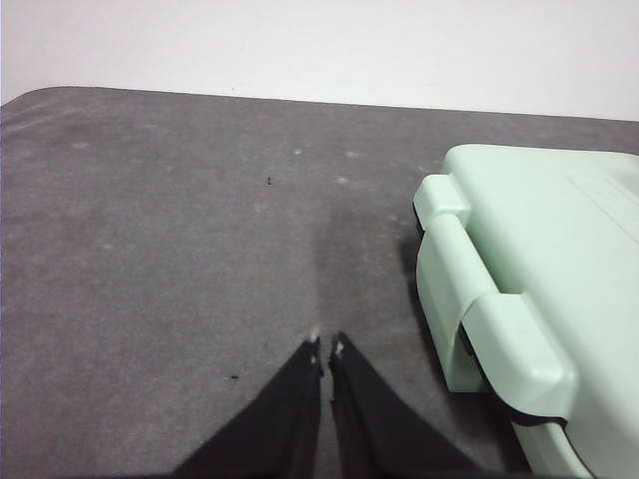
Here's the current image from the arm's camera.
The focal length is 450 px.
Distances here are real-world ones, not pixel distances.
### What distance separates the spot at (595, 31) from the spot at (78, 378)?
75.9 centimeters

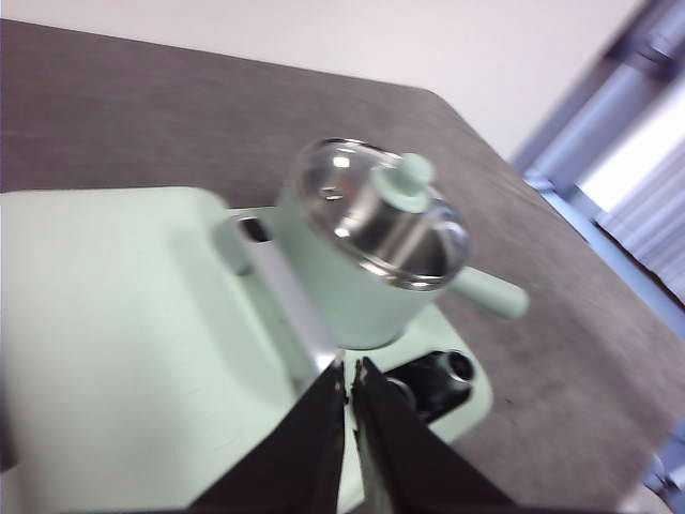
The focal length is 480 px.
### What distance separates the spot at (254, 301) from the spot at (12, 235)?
14.4 centimeters

